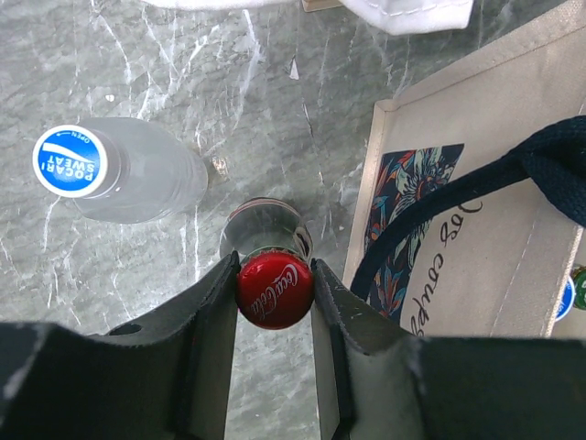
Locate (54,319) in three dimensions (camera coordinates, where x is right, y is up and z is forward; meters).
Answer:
(-0.233, -0.095, 0.348)

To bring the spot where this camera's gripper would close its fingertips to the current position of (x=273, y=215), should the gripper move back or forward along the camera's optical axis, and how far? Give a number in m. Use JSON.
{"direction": "forward", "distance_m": 0.053}

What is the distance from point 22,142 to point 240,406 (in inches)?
13.27

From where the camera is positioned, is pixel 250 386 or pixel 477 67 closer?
pixel 477 67

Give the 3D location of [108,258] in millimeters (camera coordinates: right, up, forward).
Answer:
(-179, -36, 349)

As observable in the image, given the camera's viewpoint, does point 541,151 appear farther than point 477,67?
No

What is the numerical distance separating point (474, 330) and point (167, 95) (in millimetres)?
321

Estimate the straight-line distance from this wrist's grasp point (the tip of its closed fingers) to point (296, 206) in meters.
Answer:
0.219

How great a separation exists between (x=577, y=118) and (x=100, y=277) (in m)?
0.376

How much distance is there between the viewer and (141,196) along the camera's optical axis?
0.625 feet

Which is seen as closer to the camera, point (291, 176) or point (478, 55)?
point (478, 55)

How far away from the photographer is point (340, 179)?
0.368 m

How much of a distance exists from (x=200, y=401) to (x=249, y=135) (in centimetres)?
29.8

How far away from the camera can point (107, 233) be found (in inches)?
13.64

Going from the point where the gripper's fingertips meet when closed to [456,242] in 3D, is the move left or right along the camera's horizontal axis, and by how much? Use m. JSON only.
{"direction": "right", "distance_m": 0.089}

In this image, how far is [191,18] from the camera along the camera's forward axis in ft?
1.109

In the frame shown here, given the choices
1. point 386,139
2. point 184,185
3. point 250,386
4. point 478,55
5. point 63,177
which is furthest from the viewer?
point 250,386

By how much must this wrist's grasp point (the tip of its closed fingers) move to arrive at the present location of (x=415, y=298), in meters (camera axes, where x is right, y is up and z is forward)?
(0.077, -0.026, 0.057)

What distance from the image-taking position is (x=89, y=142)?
14.4 cm

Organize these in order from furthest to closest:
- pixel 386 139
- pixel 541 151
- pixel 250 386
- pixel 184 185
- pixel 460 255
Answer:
pixel 250 386 → pixel 386 139 → pixel 184 185 → pixel 460 255 → pixel 541 151

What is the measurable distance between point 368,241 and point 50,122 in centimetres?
31.6

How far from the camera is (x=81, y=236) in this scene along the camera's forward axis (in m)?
0.344

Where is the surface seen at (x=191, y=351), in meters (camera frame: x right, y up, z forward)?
(-0.022, -0.028, 0.078)

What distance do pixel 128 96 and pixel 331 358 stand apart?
340mm

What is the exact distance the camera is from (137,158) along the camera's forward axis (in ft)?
0.582

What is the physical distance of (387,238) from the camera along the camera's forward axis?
21.2 cm

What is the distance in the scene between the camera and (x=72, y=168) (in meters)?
0.144
